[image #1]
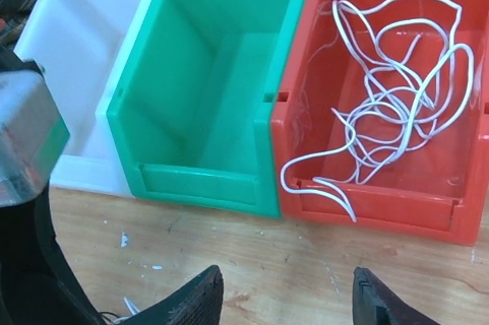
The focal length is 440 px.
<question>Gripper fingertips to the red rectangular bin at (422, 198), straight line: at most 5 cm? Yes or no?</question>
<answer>No.</answer>
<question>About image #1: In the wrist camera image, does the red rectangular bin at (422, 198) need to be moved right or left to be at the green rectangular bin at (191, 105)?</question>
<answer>Left.</answer>
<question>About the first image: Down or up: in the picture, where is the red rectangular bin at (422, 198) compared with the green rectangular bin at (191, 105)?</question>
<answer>Down.</answer>
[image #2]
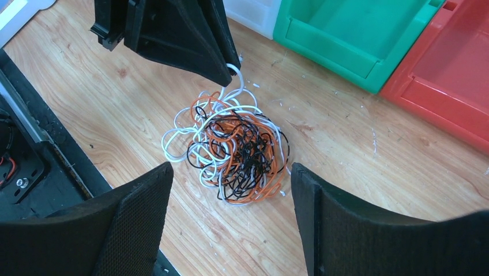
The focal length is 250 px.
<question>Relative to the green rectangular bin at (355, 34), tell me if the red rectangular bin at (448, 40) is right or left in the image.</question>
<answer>Right.</answer>
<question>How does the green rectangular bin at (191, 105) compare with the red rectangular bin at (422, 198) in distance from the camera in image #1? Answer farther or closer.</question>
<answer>Farther.</answer>
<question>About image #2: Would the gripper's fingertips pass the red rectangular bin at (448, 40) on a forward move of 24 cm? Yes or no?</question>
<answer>Yes.</answer>
